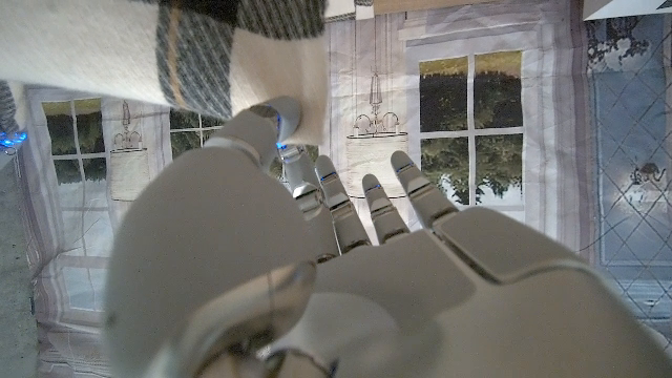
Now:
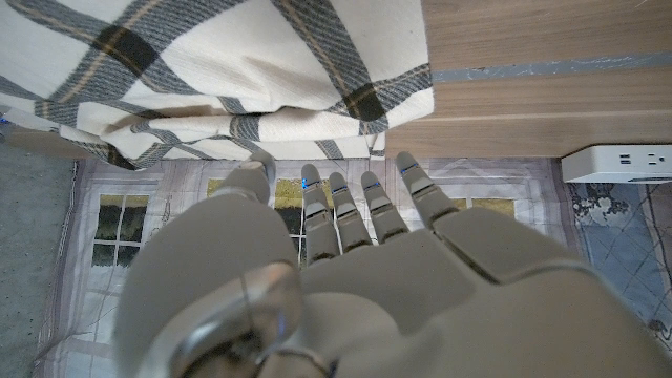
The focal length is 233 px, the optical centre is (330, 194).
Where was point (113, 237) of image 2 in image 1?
[73, 151]
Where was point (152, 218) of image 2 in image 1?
[111, 124]
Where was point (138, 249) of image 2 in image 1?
[104, 160]
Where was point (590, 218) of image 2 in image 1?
[604, 64]
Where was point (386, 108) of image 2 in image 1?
out of view
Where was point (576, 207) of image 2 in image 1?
[591, 52]
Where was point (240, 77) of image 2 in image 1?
out of view
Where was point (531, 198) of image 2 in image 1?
[542, 47]
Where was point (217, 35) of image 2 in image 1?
out of view
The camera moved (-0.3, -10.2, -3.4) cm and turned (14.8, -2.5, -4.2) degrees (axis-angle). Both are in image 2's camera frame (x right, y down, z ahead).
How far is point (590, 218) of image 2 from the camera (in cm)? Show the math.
In image 1: (604, 64)
Lens distortion: small, but non-square pixels can throw off triangulation
Depth by eye ≈ 43.1 cm
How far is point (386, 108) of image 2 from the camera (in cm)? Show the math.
In image 1: out of view, so can't triangulate
Depth by eye ≈ 26.6 cm
